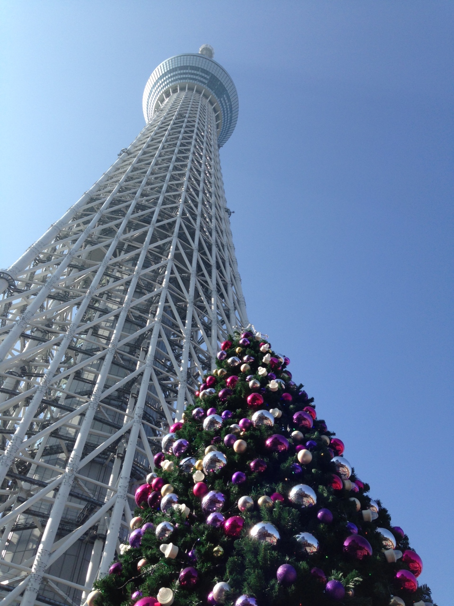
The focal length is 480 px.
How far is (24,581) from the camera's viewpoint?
885 cm

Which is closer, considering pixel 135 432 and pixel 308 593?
pixel 308 593

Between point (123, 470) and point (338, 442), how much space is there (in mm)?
5850

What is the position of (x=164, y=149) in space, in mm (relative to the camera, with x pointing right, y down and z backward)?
(-4391, -10720, -33688)

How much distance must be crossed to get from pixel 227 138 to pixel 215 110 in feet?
24.6

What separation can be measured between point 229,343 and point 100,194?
58.2 ft

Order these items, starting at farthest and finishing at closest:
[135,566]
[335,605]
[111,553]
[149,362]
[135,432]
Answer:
[149,362], [135,432], [111,553], [135,566], [335,605]

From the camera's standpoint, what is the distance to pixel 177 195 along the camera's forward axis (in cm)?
2798

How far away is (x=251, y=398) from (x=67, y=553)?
8033 mm

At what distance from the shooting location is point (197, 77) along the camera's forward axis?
54.1 metres

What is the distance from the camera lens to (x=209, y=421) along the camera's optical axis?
7.58 metres

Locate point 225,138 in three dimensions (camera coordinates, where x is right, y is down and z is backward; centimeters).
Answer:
(-21, -2103, -6169)

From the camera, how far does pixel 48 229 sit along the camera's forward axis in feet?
65.3

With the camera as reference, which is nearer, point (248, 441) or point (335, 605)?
point (335, 605)

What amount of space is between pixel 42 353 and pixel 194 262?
781cm

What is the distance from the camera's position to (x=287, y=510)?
581 cm

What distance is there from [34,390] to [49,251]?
9344 millimetres

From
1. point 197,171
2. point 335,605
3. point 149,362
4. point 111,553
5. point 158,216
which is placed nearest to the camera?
point 335,605

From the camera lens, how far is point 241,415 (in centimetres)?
786

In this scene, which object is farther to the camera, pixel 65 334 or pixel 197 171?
pixel 197 171

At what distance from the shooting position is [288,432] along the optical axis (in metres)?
7.71

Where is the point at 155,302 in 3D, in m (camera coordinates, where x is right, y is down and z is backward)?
(-2.91, -0.01, -19.67)

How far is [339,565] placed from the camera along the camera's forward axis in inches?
218
